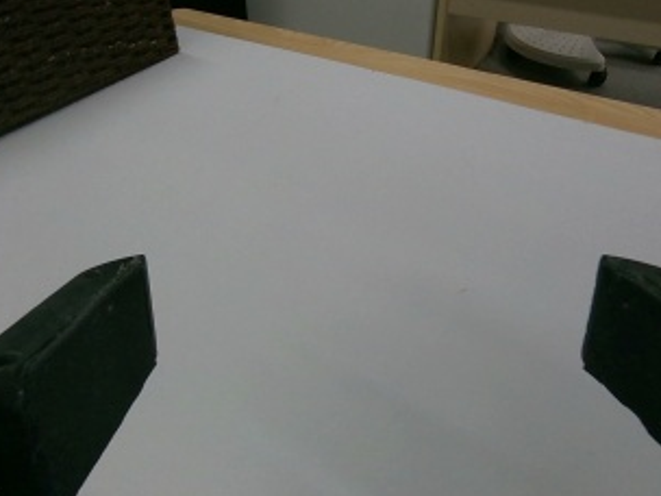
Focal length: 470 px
For this image, determine the depth of the spot at pixel (338,320).
25 cm
How far is the spot at pixel (457,166) from me, looking through this camera?
35 cm
Roughly how far is the spot at pixel (196,103) from the spot at pixel (348,159) in the actual scene?
17 cm
How far is the spot at pixel (277,214) from where the picture was taken?
32 cm
Which is nearest the camera out of the spot at pixel (196,103) and the spot at pixel (348,159)?
the spot at pixel (348,159)
Which sits in front relative to the camera, the spot at pixel (314,440) or the spot at pixel (331,172)?
the spot at pixel (314,440)
